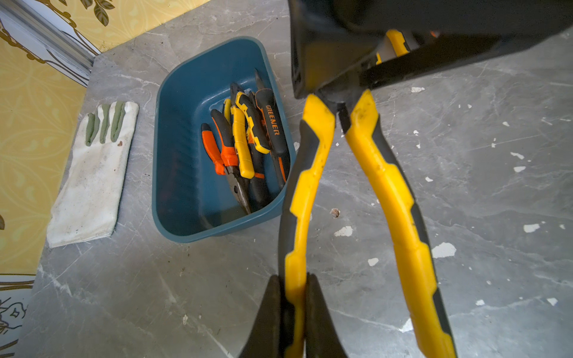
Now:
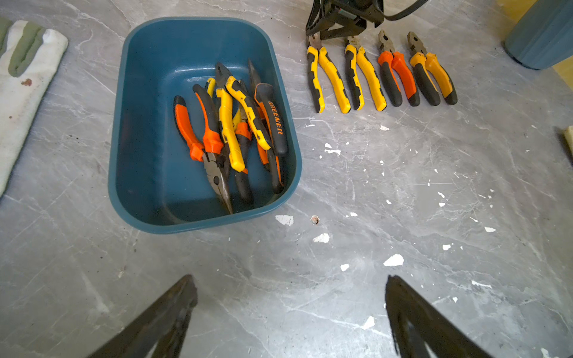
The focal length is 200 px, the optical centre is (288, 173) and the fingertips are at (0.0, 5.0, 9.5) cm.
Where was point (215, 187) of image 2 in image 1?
[236, 196]
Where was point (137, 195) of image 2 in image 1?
[176, 212]
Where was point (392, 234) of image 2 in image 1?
[436, 218]
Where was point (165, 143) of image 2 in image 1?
[199, 165]
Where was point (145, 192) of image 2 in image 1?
[183, 209]
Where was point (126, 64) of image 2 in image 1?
[159, 113]
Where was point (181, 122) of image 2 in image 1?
[207, 145]
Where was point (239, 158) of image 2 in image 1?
[247, 166]
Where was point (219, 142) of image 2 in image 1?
[233, 155]
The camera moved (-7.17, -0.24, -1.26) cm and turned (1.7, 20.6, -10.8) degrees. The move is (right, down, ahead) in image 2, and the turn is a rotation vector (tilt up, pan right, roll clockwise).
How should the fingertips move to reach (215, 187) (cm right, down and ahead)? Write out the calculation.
In image 1: (236, 196)
Lens distortion: small
Corrected for the turn = (236, 196) rotated by (-1.7, -20.6, 10.8) degrees = (142, 187)
Parallax in x = 142 - 215 = -73 px
Pixels from centre = 142 - 288 = -146 px
Depth = (focal length × move right - pixels from centre × move ahead) / parallax = (200 × (-7.17) - (-146) × (-1.26)) / (-73) = (-1434 - 183.96) / (-73) = -1617.96 / (-73) = 22.2 cm
Right of the camera = (x - centre x) × depth / focal length = (215 - 288) × 22.2 / 200 = -8.1 cm
Down from the camera = (y - centre y) × depth / focal length = (187 - 173) × 22.2 / 200 = 1.6 cm
Offset = (right, down, depth) - fingertips = (-8.1, 1.6, 22.2) - (0.0, 5.0, 9.5) = (-8.1, -3.4, 12.7) cm
Is that point where the fingertips would close? no
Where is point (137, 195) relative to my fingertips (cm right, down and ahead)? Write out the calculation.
In image 1: (176, 212)
Lens distortion: small
Corrected for the turn = (176, 212) rotated by (-1.7, -20.6, 10.8) degrees = (41, 195)
Parallax in x = 41 - 137 = -96 px
Pixels from centre = 41 - 288 = -247 px
Depth = (focal length × move right - pixels from centre × move ahead) / parallax = (200 × (-7.17) - (-247) × (-1.26)) / (-96) = (-1434 - 311.22) / (-96) = -1745.22 / (-96) = 18.2 cm
Right of the camera = (x - centre x) × depth / focal length = (137 - 288) × 18.2 / 200 = -13.7 cm
Down from the camera = (y - centre y) × depth / focal length = (195 - 173) × 18.2 / 200 = 2.0 cm
Offset = (right, down, depth) - fingertips = (-13.7, 2.0, 18.2) - (0.0, 5.0, 9.5) = (-13.7, -3.0, 8.7) cm
Is that point where the fingertips would close? no
